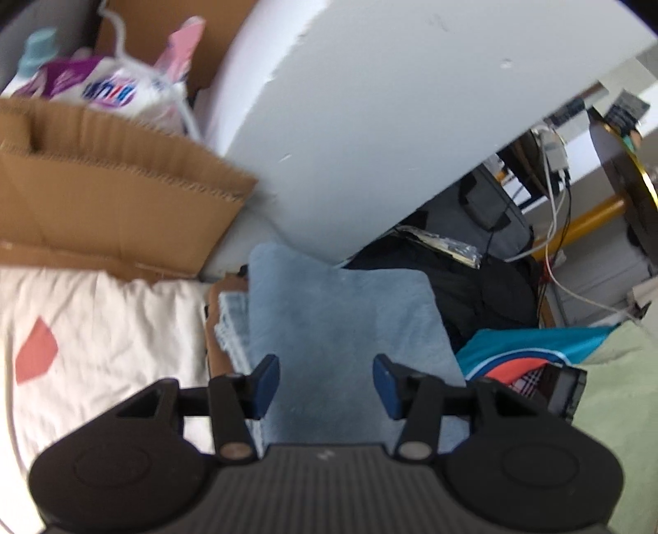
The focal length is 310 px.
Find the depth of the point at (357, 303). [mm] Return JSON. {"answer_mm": 299}
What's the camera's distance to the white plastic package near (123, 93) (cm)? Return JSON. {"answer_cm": 19.5}
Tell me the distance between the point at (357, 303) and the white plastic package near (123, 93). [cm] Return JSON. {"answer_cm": 31.7}
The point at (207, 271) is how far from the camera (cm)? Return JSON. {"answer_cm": 39.3}
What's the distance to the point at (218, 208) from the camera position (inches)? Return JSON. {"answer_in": 10.5}
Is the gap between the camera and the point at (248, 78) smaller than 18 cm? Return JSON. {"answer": false}
